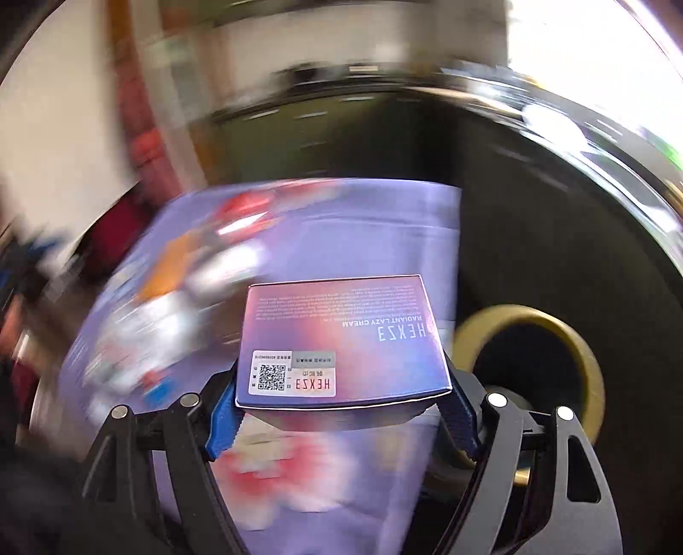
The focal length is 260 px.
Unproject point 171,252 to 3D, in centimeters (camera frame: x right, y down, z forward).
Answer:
(-28.8, -5.0, 38.3)

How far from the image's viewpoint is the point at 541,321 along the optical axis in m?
0.284

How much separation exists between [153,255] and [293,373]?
50.9 cm

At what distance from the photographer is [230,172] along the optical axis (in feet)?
5.737

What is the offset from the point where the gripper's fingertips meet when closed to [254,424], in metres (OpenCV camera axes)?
(-0.081, 0.098, 0.082)

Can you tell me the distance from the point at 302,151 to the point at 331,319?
6.173 feet

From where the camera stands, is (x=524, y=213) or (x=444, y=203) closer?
(x=444, y=203)

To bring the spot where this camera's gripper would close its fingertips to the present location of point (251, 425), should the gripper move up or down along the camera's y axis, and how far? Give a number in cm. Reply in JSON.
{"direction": "down", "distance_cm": 9.9}

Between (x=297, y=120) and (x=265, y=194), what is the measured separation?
1401mm

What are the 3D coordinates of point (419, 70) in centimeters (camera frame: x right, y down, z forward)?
(64.7, -170.2, 152.9)

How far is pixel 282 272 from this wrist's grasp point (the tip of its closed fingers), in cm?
23.7

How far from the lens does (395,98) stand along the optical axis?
1.447 meters

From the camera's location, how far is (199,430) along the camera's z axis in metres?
0.062

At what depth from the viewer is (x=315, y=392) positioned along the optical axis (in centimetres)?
8.0

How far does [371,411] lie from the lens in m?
0.083

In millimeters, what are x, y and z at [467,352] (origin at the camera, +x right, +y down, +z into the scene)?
(151, 84, 275)

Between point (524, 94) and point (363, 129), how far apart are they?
3.645ft

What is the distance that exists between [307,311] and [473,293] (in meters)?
1.158

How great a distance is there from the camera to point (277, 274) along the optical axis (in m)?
0.346

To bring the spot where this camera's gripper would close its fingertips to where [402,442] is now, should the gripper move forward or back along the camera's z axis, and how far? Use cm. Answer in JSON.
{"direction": "forward", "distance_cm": 5.1}

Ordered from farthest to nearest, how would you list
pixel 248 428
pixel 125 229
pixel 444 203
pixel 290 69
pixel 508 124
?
1. pixel 290 69
2. pixel 125 229
3. pixel 508 124
4. pixel 444 203
5. pixel 248 428

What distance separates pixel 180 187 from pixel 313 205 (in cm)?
113.7

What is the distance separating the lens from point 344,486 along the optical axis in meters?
0.165

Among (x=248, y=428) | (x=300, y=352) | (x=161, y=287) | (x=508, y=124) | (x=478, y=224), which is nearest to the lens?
(x=300, y=352)

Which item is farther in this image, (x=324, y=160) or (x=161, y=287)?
(x=324, y=160)

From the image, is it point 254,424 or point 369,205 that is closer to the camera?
point 254,424

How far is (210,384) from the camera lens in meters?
0.081
